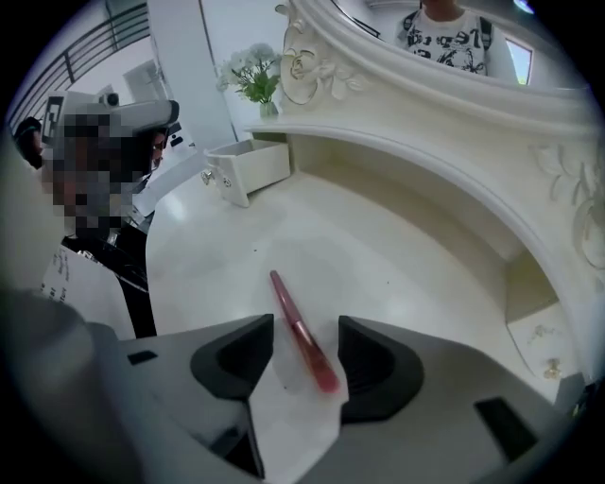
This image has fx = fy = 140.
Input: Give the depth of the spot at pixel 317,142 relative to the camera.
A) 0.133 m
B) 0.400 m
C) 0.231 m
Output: C
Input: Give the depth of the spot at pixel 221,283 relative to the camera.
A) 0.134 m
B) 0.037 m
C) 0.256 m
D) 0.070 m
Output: A
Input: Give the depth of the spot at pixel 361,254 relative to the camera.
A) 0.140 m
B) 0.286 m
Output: A
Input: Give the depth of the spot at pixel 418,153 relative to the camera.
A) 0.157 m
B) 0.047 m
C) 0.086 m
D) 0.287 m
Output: C
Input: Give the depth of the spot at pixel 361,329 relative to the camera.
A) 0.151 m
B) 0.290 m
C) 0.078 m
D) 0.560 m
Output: C
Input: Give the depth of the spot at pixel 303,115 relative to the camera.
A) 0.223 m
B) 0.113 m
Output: A
